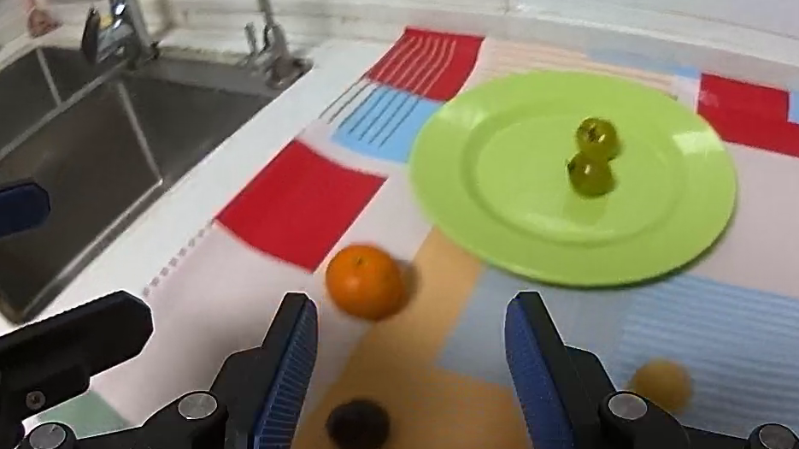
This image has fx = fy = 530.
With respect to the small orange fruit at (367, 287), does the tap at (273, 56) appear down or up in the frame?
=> Up.
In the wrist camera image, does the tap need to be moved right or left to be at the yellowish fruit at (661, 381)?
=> Right.
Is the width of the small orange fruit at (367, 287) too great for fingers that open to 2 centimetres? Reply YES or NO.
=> YES.
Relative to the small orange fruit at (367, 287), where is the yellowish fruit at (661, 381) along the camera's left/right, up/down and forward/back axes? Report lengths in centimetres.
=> Right: 13.0 centimetres, down: 3.3 centimetres and back: 6.0 centimetres.
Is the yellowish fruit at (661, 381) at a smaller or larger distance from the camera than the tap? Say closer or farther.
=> Closer.
